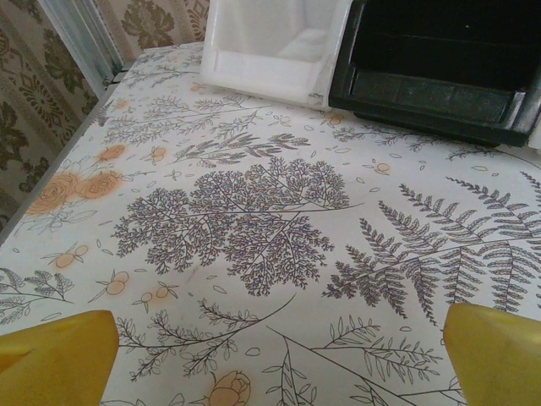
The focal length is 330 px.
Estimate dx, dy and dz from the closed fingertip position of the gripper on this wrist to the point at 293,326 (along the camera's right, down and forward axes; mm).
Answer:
(8, 25, 67)

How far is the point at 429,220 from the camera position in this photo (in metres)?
0.188

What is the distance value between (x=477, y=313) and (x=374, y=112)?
16.7 cm

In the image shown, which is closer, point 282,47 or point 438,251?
point 438,251

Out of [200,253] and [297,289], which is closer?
[297,289]

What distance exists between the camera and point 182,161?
10.18 inches

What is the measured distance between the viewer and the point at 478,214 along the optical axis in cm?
18.5

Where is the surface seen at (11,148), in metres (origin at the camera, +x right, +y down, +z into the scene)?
(-0.261, -0.055, 0.325)

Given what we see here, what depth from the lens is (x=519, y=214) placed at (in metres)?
0.181

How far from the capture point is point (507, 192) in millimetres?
192

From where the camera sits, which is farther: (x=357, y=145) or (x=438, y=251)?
(x=357, y=145)

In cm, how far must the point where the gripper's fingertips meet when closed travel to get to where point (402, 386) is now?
8.0

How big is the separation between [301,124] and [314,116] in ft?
0.048

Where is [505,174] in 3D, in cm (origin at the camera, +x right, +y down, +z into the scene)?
(14.3, -1.8, 20.1)

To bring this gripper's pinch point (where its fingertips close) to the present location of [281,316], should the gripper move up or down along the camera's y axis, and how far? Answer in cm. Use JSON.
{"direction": "down", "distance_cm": 2.2}

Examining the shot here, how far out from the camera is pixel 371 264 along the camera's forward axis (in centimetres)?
17.6

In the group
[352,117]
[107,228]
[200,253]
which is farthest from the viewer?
[352,117]

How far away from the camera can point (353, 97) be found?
224 millimetres

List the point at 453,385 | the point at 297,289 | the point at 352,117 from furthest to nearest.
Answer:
the point at 352,117 > the point at 297,289 > the point at 453,385

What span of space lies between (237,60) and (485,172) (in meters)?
0.206

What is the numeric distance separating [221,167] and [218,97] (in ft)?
0.334

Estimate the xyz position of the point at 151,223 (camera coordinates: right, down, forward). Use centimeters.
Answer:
(-8.1, 1.4, 22.0)

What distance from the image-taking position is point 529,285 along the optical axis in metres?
0.156

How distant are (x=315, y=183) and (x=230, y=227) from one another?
64mm

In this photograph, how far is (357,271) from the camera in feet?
0.571

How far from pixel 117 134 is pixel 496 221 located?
30.2 cm

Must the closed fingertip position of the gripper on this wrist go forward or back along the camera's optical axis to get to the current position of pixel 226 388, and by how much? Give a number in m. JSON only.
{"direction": "forward", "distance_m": 0.053}
